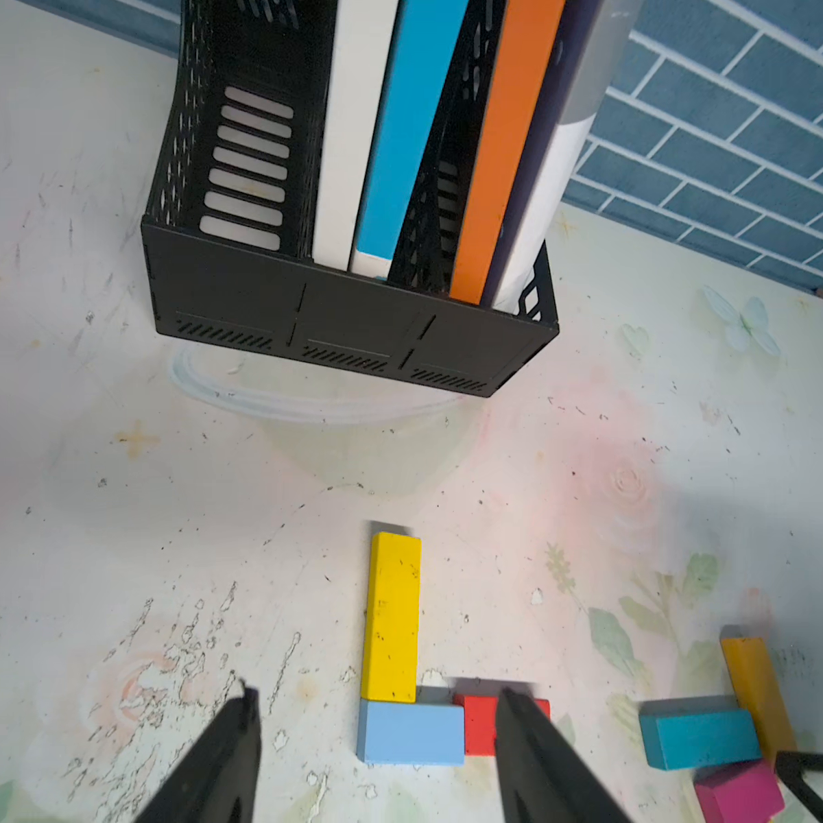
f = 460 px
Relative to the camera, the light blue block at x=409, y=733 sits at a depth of 10 in.
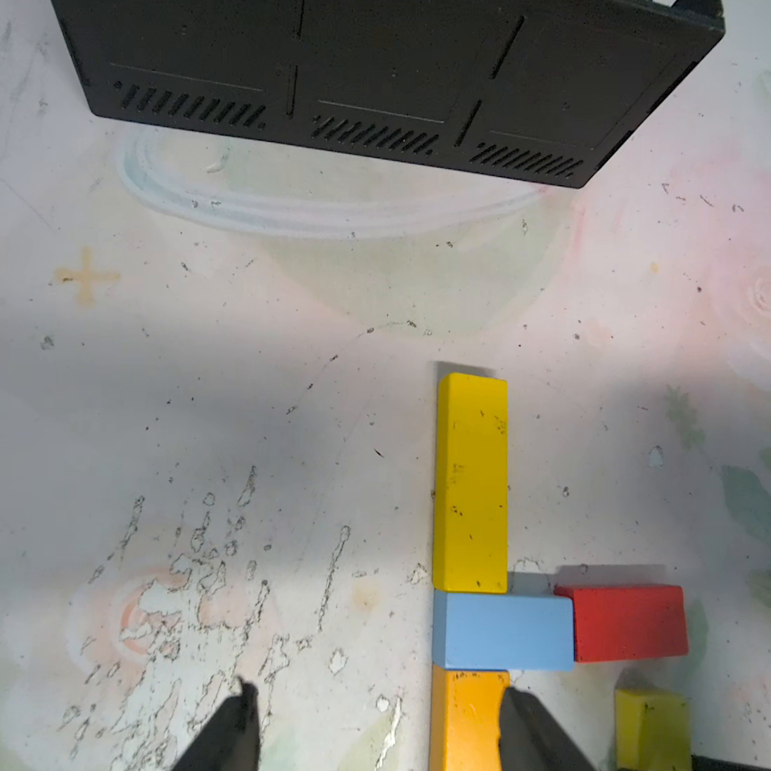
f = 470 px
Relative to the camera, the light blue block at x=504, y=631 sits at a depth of 8 in.
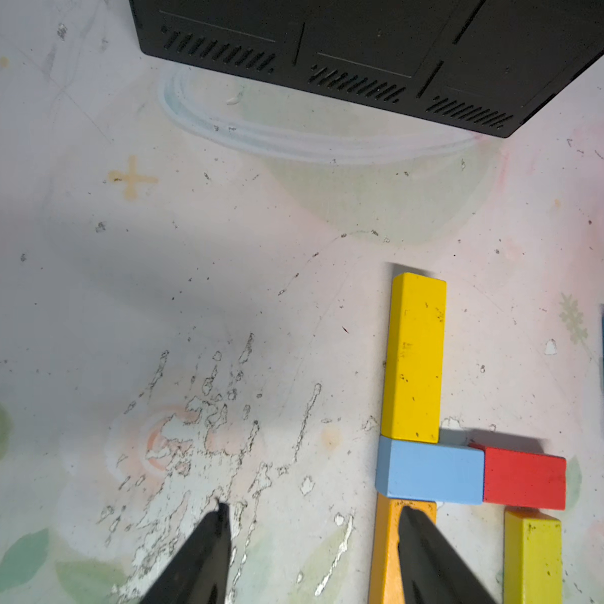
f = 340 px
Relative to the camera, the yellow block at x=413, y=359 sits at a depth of 8 in.
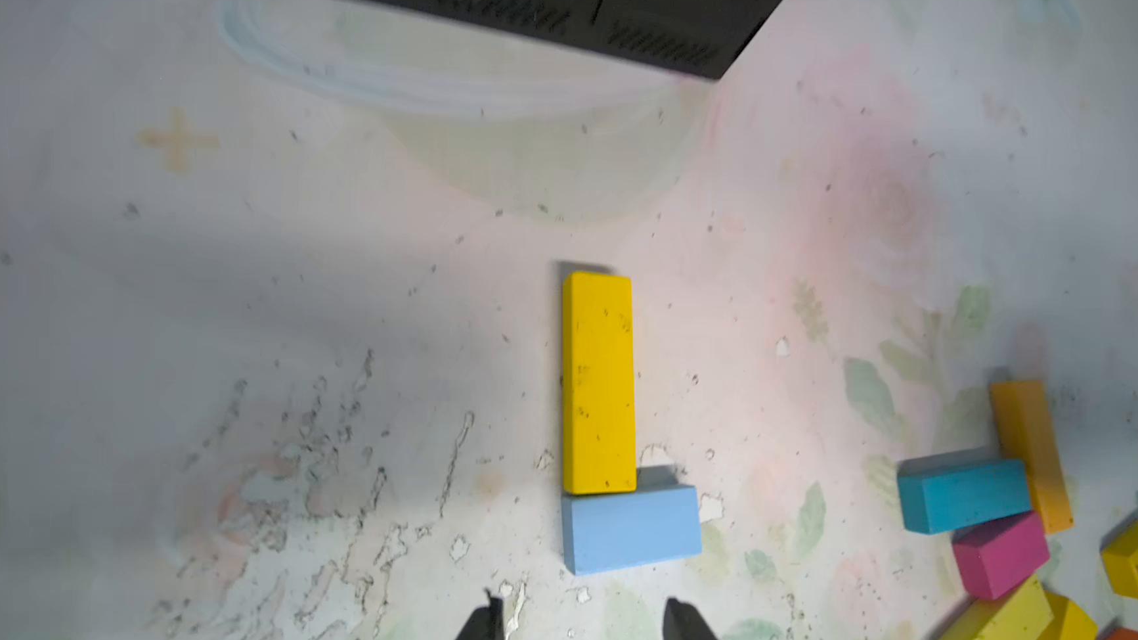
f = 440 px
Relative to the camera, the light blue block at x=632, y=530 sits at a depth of 7 in.
